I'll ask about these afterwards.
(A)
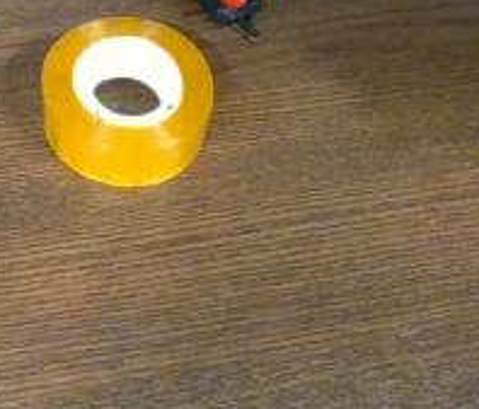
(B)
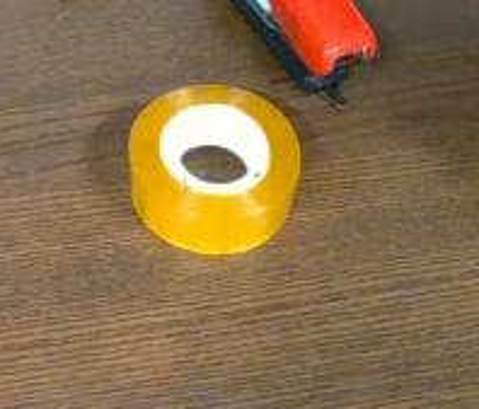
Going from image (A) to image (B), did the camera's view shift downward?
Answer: no
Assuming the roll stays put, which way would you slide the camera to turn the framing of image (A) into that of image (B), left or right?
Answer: left
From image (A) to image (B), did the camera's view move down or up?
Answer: up
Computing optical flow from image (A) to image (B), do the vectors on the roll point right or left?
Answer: right
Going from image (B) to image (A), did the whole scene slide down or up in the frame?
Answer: up
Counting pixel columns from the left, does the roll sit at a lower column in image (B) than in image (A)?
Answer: no
